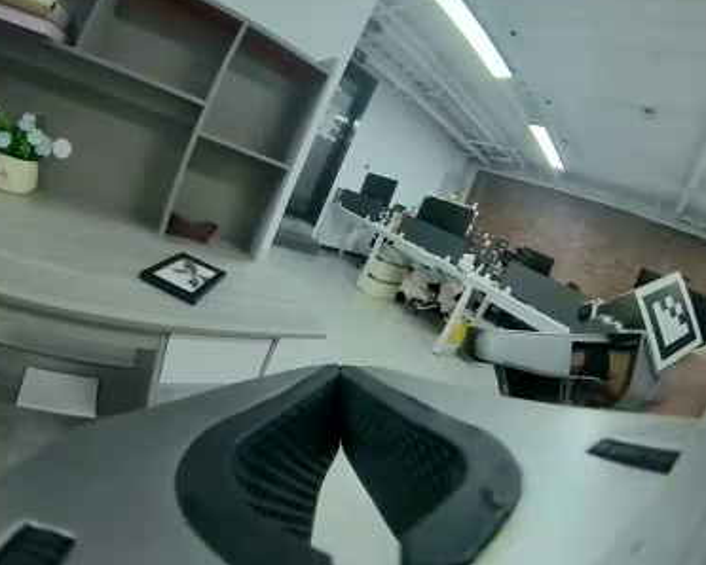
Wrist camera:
[INFO] distance camera to point 131,217: 0.63 m
[INFO] point 353,71 or point 585,54 in front: point 585,54
[INFO] closer to camera (point 344,241 vs point 222,169): point 222,169
[INFO] point 336,190 camera depth: 3.95 m
[INFO] real distance point 585,54 to point 353,71: 2.82 m
[INFO] point 259,35 depth from viewpoint: 0.49 m
